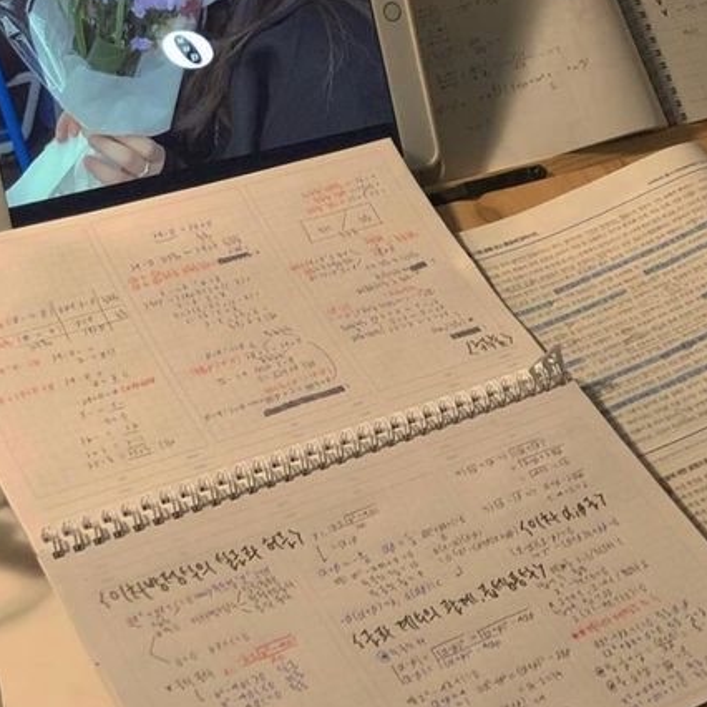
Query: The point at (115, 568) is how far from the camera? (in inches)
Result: 39.8 inches
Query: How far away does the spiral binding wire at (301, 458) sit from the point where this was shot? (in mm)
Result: 1061 millimetres
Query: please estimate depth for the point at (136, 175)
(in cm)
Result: 118.7 centimetres
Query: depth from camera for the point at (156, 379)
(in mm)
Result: 1089 millimetres
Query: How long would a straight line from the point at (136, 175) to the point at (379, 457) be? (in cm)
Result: 21.8 centimetres
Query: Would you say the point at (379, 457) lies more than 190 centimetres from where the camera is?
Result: no
